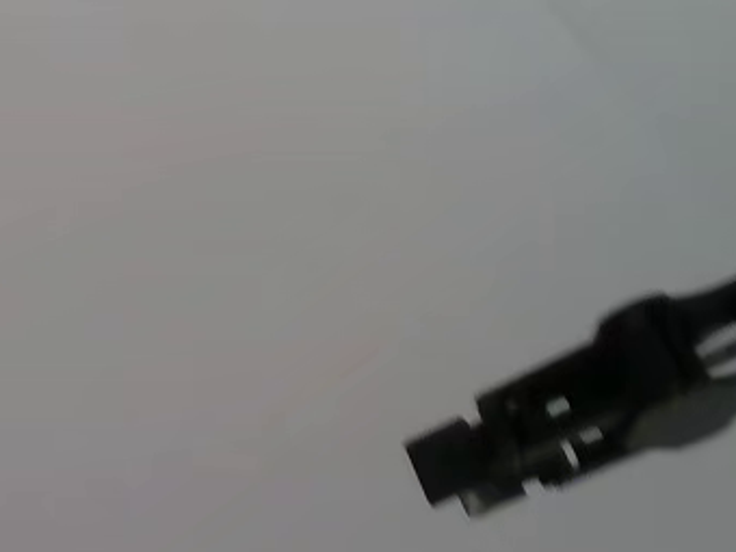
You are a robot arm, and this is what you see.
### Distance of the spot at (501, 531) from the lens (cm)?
65.9

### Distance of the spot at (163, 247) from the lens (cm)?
68.6

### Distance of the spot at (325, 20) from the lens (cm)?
75.8

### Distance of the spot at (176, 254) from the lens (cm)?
68.6

